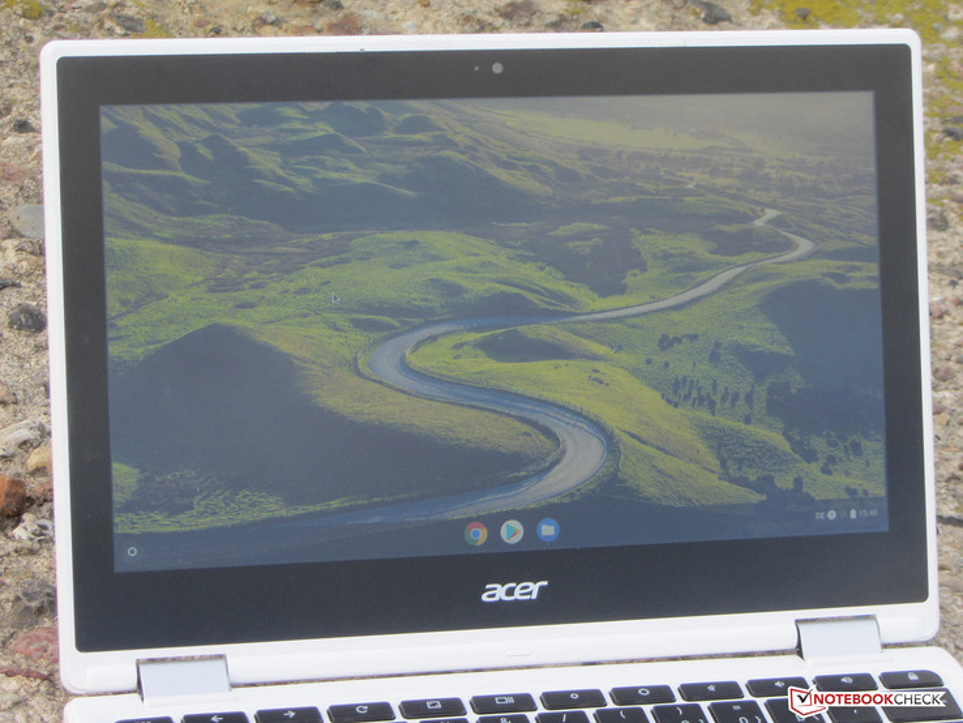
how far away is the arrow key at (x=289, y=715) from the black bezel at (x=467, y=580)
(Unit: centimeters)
About 7.3 cm.
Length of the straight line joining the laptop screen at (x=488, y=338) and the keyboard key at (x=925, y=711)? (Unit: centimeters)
About 18.6 cm.
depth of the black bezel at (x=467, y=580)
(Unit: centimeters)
About 46.8 cm.
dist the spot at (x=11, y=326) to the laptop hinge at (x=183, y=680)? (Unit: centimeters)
About 17.3 cm.
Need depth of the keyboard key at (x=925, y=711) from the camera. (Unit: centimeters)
About 45.0 cm.
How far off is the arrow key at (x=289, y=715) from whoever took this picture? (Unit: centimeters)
About 44.7 cm.
